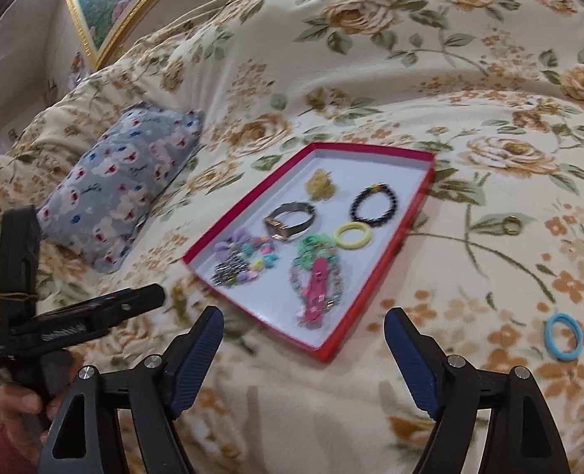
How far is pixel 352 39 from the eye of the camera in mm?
431

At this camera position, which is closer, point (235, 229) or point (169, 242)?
point (235, 229)

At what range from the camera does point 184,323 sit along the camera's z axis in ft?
0.94

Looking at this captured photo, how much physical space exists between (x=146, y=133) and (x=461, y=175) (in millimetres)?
747

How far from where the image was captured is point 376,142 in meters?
0.41

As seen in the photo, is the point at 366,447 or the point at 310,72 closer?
the point at 366,447

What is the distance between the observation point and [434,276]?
19.1 centimetres

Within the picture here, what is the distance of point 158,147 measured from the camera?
0.62m

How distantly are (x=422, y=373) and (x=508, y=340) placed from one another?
0.12 metres

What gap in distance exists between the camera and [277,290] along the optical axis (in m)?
0.25

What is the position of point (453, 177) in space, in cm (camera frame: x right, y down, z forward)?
(20.5, -7.6, 27.1)

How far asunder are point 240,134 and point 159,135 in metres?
0.25

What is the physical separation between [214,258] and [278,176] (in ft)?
0.51

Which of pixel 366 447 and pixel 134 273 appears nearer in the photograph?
pixel 366 447

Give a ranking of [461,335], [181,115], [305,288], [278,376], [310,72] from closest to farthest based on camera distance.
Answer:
[461,335], [278,376], [305,288], [310,72], [181,115]

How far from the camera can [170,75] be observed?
0.68 m

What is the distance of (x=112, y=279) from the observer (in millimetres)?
446

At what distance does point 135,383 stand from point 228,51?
746 mm

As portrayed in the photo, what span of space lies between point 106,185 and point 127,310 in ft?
1.73

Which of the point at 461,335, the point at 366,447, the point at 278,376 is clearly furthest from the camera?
the point at 278,376

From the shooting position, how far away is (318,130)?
52.0cm

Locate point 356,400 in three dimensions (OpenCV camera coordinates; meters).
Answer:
(0.042, 0.109, 0.141)

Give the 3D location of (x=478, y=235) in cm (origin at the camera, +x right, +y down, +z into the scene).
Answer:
(18.0, -0.3, 19.9)
